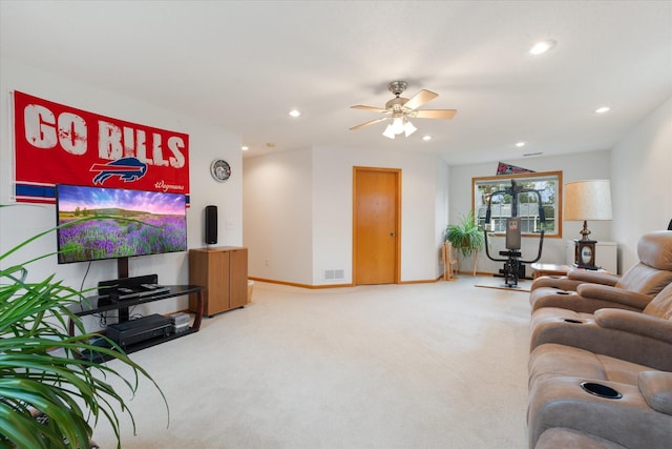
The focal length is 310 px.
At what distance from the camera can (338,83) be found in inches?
113

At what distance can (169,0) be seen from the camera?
1831 mm

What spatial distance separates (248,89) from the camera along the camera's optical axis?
3039 millimetres

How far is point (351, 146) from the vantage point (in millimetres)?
5301

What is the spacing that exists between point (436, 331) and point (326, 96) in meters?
2.66

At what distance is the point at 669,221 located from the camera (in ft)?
10.5

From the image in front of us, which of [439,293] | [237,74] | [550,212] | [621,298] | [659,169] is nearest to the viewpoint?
[621,298]

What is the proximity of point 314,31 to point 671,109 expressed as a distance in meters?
3.61

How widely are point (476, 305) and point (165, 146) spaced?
439 cm

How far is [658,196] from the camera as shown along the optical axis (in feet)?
11.2

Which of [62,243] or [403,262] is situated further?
[403,262]

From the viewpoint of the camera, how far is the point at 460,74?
8.83 ft

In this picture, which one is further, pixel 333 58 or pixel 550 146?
pixel 550 146

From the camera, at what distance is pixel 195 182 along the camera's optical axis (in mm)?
3943

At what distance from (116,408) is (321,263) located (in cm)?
353

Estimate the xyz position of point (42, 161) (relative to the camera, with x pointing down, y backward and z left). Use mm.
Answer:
(-532, -2652, 2477)

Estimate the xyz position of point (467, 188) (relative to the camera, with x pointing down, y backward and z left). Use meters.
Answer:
(-0.78, -6.91, -2.90)

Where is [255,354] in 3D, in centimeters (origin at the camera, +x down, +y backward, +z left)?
(111, -268, 69)

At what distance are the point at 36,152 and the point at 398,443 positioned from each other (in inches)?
136

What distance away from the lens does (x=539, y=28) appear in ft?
6.72

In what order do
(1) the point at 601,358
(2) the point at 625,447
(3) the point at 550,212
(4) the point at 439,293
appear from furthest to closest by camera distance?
(3) the point at 550,212, (4) the point at 439,293, (1) the point at 601,358, (2) the point at 625,447

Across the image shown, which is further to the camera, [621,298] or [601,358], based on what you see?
[621,298]

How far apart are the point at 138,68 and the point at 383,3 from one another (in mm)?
2110
